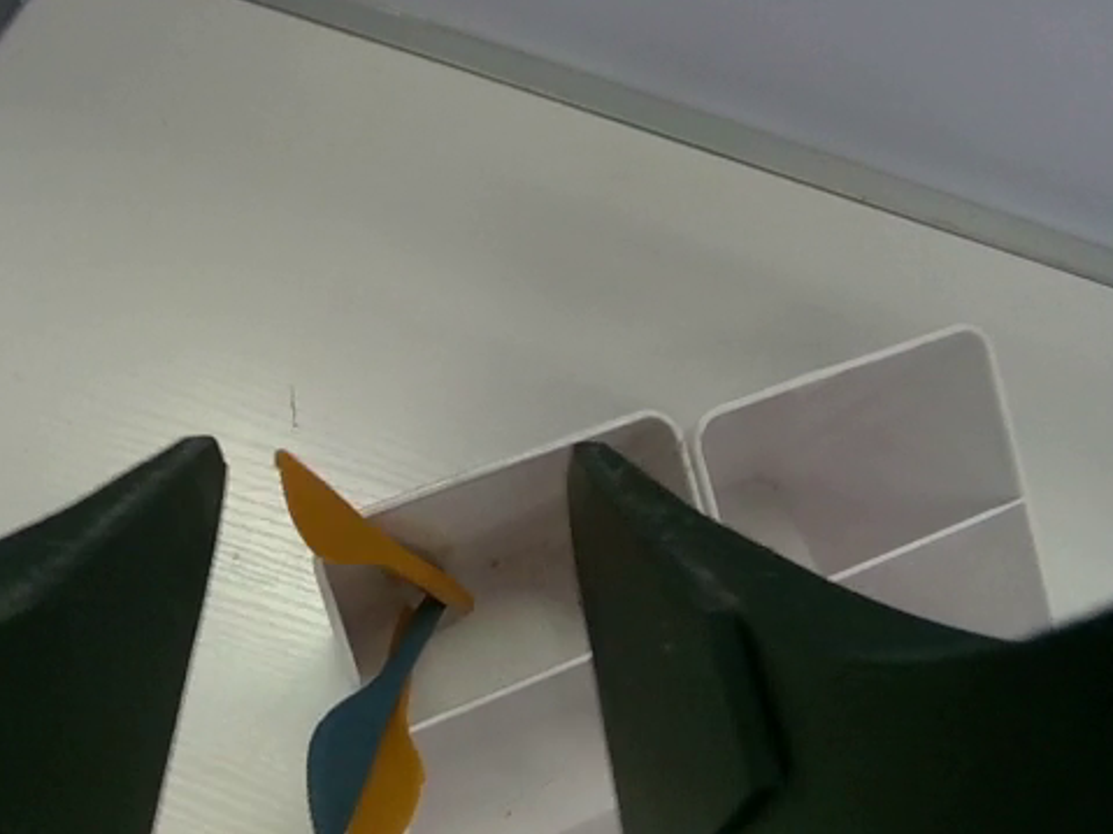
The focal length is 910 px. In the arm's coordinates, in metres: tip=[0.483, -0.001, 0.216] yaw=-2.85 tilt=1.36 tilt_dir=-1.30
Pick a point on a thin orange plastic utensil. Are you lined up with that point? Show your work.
Thin orange plastic utensil: at (393, 788)
Going straight down, the gripper lands at: (341, 653)
Gap right in the picture ≈ 0.007 m
Gap up in the picture ≈ -0.048 m
Picture right, in the arm's axes = (cos(yaw), sin(yaw)) = (cos(-2.85), sin(-2.85)) = (-0.958, -0.287)
Picture up, in the arm's axes = (-sin(yaw), cos(yaw)) = (0.287, -0.958)
Move = gap right × picture right + gap up × picture up = 0.007 × (-0.958, -0.287) + (-0.048) × (0.287, -0.958) = (-0.020, 0.044) m
Target = tip + move = (0.483, -0.001) + (-0.020, 0.044) = (0.463, 0.043) m
Length of the move = √((-0.020)² + 0.044²) = 0.048 m
Lined up (within 0.02 m)? 0.048 ≥ 0.02, so no
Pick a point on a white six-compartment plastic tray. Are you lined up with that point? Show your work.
White six-compartment plastic tray: at (872, 468)
Going straight down, the gripper lands at: (341, 653)
Gap right in the picture ≈ 0.169 m
Gap up in the picture ≈ 0.051 m
Picture right, in the arm's axes = (cos(yaw), sin(yaw)) = (cos(-2.85), sin(-2.85)) = (-0.958, -0.287)
Picture up, in the arm's axes = (-sin(yaw), cos(yaw)) = (0.287, -0.958)
Move = gap right × picture right + gap up × picture up = 0.169 × (-0.958, -0.287) + 0.051 × (0.287, -0.958) = (-0.147, -0.097) m
Target = tip + move = (0.483, -0.001) + (-0.147, -0.097) = (0.336, -0.098) m
Length of the move = √((-0.147)² + (-0.097)²) = 0.176 m
Lined up (within 0.02 m)? 0.176 ≥ 0.02, so no
